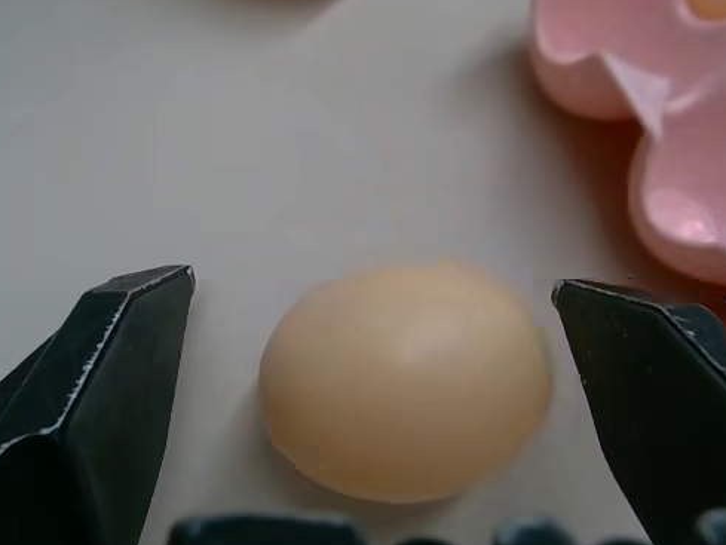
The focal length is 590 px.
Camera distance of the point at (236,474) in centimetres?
10.2 cm
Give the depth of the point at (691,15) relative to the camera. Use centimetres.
15.1 cm
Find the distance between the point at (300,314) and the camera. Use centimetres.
9.6 cm
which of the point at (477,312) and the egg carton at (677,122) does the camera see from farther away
the egg carton at (677,122)
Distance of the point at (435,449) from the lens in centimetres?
8.7 cm
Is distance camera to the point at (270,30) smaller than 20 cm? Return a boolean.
true
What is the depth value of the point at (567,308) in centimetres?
10.0 cm
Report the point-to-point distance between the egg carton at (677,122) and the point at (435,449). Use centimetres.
10.4 cm
